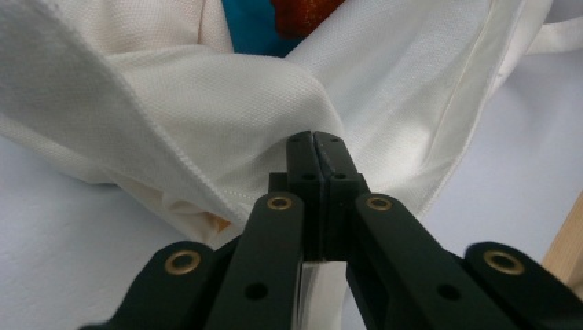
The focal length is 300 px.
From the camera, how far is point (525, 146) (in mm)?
195

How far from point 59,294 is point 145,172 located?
0.064 meters

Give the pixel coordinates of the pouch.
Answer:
[275, 21]

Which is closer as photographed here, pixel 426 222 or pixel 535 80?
pixel 426 222

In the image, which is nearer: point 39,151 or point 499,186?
point 39,151

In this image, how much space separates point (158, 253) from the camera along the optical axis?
63 millimetres

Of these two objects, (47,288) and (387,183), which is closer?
(47,288)

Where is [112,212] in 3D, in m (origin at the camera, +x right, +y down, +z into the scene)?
(-0.075, 0.020, 0.124)

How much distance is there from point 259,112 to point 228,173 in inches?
1.15

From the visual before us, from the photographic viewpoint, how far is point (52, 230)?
0.117 metres

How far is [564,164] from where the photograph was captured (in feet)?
0.647

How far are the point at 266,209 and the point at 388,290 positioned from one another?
0.033 metres

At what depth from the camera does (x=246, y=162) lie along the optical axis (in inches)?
4.48

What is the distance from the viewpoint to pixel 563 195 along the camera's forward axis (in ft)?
0.611

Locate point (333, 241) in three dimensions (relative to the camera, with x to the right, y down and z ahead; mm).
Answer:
(12, 22, 86)

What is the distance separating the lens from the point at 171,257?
0.204 feet

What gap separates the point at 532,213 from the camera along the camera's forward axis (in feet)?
0.574
